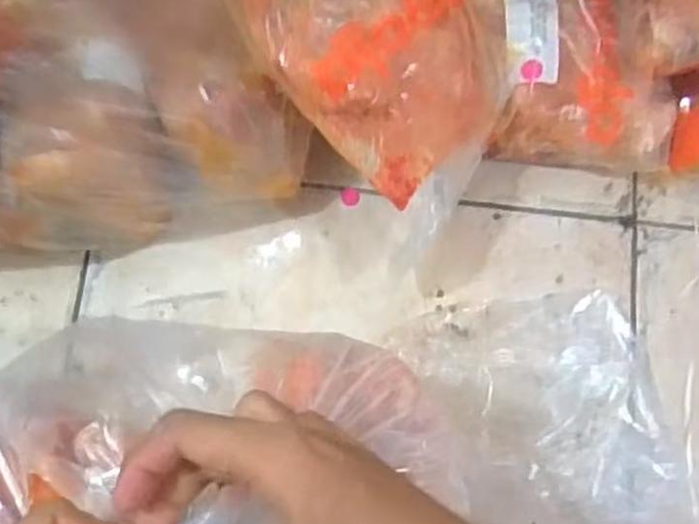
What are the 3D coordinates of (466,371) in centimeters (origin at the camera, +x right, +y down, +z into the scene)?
(8.0, 7.6, 53.3)

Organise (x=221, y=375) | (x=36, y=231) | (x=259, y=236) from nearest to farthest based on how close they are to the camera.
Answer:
(x=221, y=375)
(x=36, y=231)
(x=259, y=236)

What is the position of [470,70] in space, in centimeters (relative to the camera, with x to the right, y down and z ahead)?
(7.7, -12.2, 51.8)

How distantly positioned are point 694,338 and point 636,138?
14.8 centimetres

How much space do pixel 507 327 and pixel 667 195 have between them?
161 millimetres

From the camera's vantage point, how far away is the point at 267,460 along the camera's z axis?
0.26 meters

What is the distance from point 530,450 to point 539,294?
114mm

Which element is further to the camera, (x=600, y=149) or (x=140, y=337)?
(x=600, y=149)

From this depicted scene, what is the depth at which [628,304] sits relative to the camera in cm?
56.9

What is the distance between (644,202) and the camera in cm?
60.2

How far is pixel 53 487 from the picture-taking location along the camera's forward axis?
1.077ft

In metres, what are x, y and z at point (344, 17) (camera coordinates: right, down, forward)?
(-0.004, -0.146, 0.479)

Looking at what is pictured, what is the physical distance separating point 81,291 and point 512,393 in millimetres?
312

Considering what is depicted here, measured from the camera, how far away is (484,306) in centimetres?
56.6

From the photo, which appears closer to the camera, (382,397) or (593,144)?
(382,397)

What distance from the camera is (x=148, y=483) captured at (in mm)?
287

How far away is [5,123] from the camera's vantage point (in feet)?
1.51

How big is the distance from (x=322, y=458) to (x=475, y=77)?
33.4 centimetres

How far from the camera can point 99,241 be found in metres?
0.54

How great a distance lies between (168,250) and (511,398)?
263mm

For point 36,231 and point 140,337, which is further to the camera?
point 36,231

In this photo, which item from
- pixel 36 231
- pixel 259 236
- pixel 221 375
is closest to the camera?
pixel 221 375

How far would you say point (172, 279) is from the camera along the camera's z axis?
54.9 centimetres
